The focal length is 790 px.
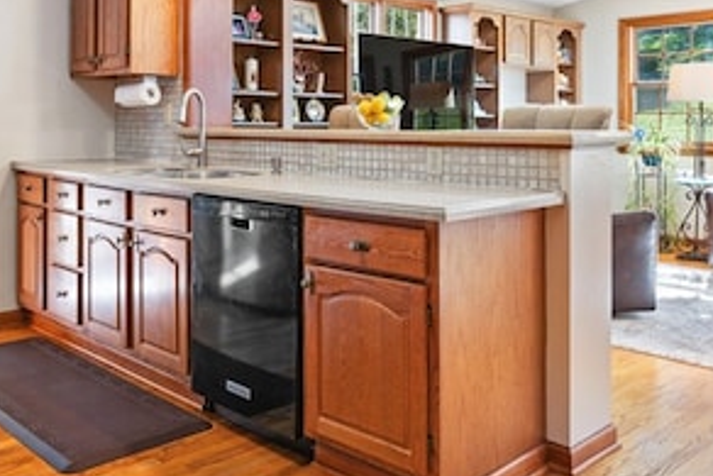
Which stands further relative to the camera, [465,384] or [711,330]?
[711,330]

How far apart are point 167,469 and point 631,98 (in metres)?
6.48

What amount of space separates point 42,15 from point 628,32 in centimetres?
564

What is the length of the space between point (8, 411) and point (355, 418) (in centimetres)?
146

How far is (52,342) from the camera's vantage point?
3.99m

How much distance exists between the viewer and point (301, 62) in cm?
563

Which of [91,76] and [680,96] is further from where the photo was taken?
[680,96]

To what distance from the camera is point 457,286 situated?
2.32 metres

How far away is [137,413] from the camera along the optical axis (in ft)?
10.2

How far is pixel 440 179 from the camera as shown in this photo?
2.91 meters

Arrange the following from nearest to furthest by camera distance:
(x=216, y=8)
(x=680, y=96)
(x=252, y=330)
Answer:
(x=252, y=330)
(x=216, y=8)
(x=680, y=96)

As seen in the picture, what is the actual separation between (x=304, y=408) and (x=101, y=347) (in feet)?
4.67

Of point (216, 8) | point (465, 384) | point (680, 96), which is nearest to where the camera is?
point (465, 384)

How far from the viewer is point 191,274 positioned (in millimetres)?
3088

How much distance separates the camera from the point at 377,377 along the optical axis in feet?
7.98

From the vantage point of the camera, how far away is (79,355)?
3792 mm

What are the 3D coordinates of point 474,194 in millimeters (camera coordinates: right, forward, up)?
(364, 2558, 148)

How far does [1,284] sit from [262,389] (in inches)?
85.7

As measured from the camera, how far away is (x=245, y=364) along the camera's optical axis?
289cm

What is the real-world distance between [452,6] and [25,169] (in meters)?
4.04

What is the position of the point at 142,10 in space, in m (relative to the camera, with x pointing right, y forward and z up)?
(-1.12, 3.92, 1.18)

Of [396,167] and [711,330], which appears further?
[711,330]

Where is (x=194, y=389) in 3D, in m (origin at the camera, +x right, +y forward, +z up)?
(-0.65, 3.14, -0.59)
